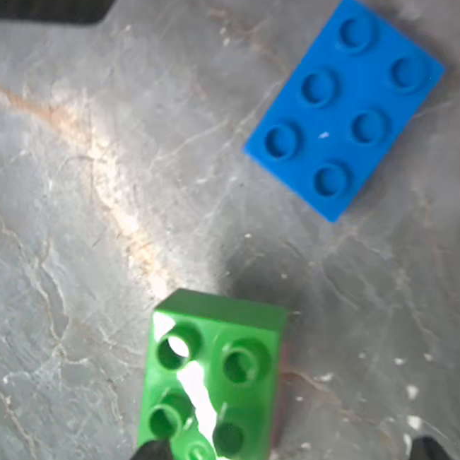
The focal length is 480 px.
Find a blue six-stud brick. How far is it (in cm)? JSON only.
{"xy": [344, 107], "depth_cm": 12.6}
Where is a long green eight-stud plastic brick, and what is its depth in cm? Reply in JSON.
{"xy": [239, 400], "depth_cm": 11.4}
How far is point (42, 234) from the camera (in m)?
0.158
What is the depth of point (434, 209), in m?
0.143
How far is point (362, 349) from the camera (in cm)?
14.8
